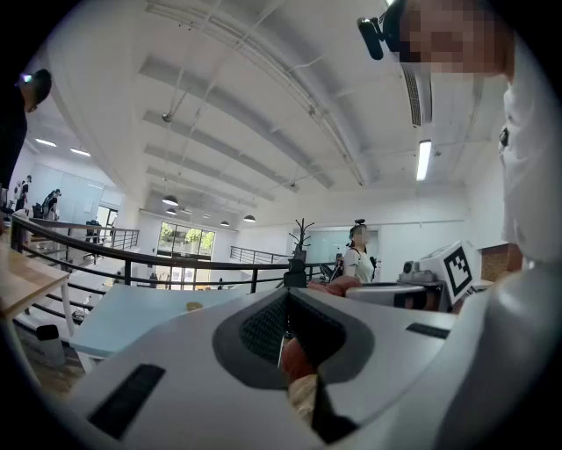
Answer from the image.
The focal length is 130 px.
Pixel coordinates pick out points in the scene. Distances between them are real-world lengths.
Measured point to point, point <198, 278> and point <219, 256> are 194 cm apart.
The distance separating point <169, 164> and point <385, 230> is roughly 780 cm.
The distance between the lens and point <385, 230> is 357 cm.
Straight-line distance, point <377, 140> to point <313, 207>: 330 cm.
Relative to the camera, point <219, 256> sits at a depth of 759 cm.
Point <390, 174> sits 310 cm from the camera.
